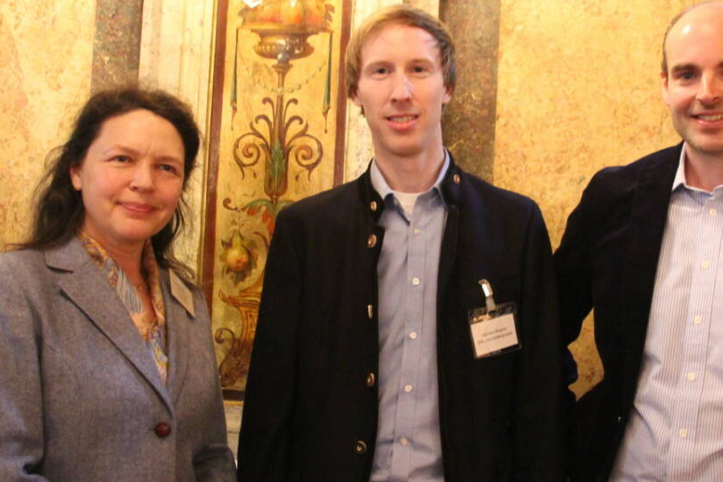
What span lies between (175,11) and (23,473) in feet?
4.68

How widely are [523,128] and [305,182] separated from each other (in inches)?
25.6

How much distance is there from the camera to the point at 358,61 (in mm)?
1801

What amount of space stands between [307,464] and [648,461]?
2.22ft

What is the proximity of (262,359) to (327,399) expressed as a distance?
16cm

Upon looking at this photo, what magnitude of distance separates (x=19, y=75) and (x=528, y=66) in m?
1.51

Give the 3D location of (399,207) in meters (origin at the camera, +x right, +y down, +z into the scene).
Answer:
(0.08, -0.07, 1.77)

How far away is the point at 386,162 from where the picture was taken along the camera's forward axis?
1784mm

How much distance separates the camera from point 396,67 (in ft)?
5.60

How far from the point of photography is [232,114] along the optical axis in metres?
2.48

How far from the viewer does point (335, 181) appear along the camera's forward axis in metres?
2.45

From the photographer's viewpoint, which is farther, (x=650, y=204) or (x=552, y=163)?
(x=552, y=163)

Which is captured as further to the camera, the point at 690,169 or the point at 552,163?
the point at 552,163

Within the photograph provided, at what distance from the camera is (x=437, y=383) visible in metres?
1.69

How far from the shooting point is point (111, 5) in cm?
253

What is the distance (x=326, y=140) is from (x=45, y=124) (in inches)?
33.2

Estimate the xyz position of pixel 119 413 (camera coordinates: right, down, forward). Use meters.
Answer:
(-0.43, 0.30, 1.59)

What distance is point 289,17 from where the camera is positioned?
2444 millimetres

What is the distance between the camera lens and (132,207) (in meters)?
1.68

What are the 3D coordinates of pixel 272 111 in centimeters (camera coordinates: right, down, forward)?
(-25, -38, 247)

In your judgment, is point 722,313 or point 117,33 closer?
point 722,313
